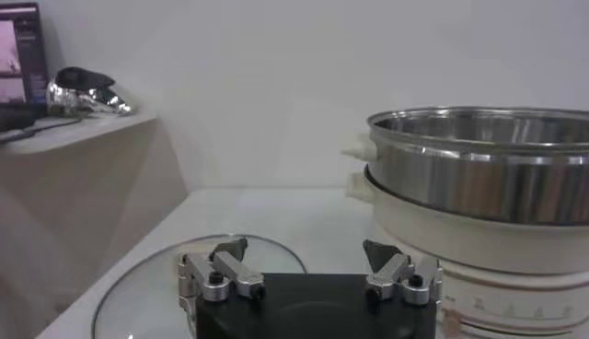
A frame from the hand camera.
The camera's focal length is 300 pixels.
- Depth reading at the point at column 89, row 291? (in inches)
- 17.5 in
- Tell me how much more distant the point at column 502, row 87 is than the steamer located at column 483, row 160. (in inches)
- 15.6 in
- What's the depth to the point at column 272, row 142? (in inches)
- 29.6 in
